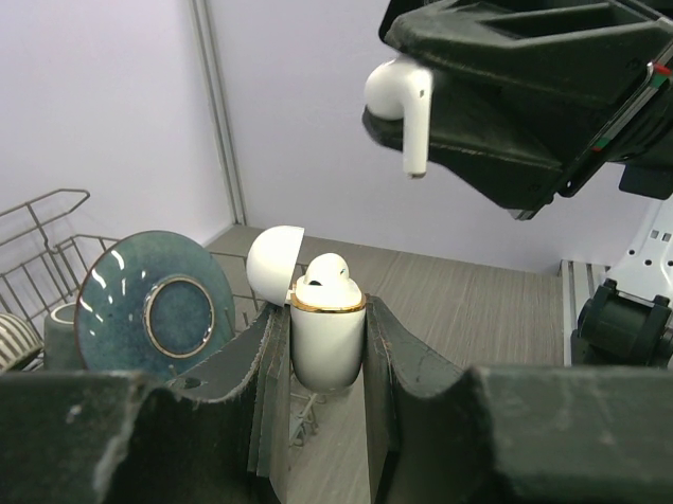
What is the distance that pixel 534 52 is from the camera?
0.345ft

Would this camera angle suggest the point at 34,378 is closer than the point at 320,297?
Yes

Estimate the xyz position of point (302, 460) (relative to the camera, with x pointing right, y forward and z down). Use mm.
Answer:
(-37, 455, 230)

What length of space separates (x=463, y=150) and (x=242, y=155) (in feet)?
2.918

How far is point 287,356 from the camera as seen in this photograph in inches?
4.38

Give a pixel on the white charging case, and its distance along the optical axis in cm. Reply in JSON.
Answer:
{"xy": [328, 341], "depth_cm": 11.3}

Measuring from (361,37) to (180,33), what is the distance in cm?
35.4

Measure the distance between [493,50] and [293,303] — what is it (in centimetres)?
8.4

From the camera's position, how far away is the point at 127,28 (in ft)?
2.287

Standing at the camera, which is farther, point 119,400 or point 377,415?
point 377,415

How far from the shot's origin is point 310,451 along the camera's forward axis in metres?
0.464

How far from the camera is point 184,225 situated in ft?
2.925

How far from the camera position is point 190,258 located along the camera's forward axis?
0.502 metres

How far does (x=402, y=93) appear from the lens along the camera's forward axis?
10.2cm

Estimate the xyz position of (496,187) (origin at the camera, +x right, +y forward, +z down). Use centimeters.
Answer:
(5.5, 14.1, -2.2)

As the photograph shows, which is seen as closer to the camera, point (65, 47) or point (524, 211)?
point (524, 211)

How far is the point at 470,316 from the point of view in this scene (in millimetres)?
650

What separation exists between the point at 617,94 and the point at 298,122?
0.783 m
